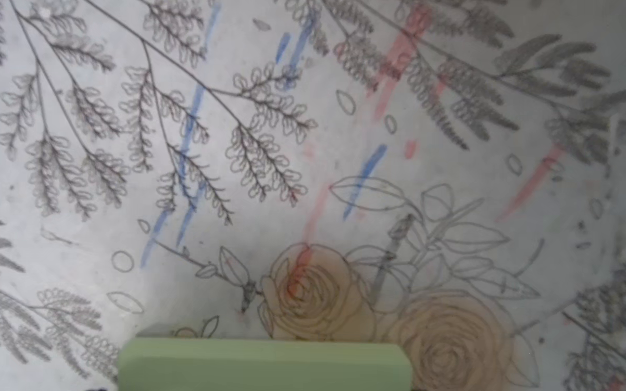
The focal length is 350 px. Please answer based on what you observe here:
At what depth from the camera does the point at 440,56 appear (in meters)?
0.101

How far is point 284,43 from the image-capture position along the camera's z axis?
95 mm

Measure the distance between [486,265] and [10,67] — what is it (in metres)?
0.142

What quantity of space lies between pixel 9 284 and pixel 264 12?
103 millimetres

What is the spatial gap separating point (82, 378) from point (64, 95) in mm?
78

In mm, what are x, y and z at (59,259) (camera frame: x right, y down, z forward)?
(-74, 17, 90)

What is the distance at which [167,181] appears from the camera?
0.093 metres

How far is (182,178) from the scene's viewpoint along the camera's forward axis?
9.3cm

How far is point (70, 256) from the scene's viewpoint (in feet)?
0.297

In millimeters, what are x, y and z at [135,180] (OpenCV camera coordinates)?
(-50, -4, 91)

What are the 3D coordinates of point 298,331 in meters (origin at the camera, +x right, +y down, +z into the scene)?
(-0.005, 0.037, 0.100)

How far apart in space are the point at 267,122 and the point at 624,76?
0.307ft

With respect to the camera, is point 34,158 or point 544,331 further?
point 544,331

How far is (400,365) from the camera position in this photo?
0.297 feet

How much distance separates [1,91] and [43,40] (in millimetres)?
18

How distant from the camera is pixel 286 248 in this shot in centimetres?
9.8

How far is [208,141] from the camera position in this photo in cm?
9.3

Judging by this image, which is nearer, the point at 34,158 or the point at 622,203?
the point at 34,158

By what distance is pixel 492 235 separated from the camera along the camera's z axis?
0.106 m
